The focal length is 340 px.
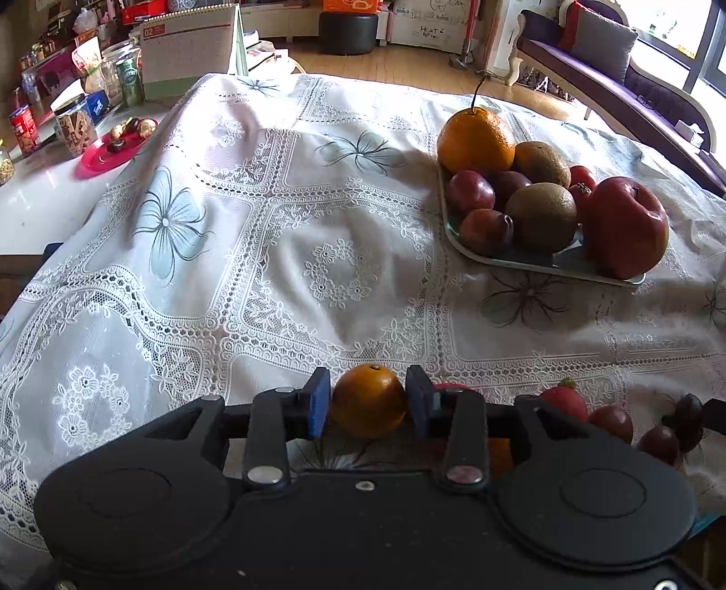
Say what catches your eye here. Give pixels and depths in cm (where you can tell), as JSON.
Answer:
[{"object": "small round orange", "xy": [369, 400], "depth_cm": 13.8}, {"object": "pale rectangular tray", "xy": [499, 261], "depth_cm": 21.3}, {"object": "big red apple", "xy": [626, 227], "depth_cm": 18.3}, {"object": "white lace floral tablecloth", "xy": [282, 254]}]

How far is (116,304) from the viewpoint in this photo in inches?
5.24

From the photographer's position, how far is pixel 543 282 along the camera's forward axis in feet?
0.724

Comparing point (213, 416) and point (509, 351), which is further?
point (509, 351)

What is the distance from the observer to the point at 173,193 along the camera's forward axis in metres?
0.193

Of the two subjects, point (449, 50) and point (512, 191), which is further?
point (449, 50)

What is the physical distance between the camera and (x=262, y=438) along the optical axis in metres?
0.074

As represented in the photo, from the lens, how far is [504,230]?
201 millimetres

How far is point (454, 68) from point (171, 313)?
239.7cm

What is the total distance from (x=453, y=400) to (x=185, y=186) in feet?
0.708

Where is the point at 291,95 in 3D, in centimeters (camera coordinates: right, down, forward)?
(-8.7, -23.4, 34.0)

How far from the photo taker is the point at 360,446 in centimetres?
16.5

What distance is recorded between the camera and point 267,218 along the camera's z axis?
0.231 m

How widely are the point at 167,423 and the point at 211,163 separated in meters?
0.232

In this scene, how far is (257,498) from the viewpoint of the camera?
53 millimetres

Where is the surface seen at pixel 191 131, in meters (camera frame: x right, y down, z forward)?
(-0.145, -0.136, 0.229)

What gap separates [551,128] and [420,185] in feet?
1.116

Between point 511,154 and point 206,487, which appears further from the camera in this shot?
point 511,154
